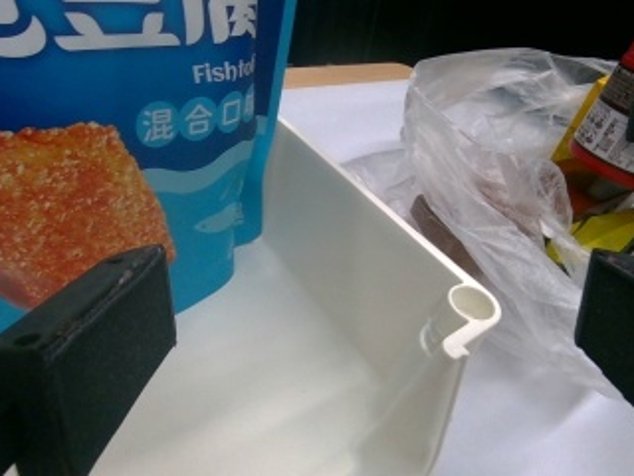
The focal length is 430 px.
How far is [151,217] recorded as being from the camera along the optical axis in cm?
17.1

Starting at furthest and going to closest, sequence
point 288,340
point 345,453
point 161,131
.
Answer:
point 288,340 → point 345,453 → point 161,131

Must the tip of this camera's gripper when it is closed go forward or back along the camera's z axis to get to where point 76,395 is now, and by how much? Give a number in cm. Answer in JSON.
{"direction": "back", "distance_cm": 4.9}

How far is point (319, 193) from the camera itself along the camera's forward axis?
0.210m

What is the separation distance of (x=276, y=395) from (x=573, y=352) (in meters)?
0.128

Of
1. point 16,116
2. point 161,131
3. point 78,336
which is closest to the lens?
point 78,336

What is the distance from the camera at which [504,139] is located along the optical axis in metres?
0.391

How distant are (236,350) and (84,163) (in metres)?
0.107

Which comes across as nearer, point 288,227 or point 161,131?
point 161,131

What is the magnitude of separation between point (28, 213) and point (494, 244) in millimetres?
181

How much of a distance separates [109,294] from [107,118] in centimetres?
9.2

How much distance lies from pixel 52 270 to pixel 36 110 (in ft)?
0.204

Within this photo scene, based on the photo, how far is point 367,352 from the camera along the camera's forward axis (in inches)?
8.11

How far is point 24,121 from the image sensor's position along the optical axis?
130mm

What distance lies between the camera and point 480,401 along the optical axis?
21.0 centimetres

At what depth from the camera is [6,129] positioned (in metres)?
0.129

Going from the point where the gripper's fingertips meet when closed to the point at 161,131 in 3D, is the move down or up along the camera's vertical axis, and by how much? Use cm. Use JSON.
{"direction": "up", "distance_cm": 4.6}

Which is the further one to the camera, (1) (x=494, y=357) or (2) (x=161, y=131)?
(1) (x=494, y=357)

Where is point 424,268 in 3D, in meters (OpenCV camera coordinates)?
(0.042, 0.012, 0.166)

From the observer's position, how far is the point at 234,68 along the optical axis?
0.167 m

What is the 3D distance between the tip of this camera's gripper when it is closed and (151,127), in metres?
0.097

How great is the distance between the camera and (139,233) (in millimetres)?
172

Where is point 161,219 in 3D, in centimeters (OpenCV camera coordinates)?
(-6.2, -0.8, 17.5)

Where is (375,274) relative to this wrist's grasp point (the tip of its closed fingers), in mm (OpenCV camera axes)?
(12, 8, 76)

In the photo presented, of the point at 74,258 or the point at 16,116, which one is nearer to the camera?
the point at 16,116

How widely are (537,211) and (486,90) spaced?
20.0 cm

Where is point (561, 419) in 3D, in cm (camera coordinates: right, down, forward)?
(12.3, 9.1, 21.0)
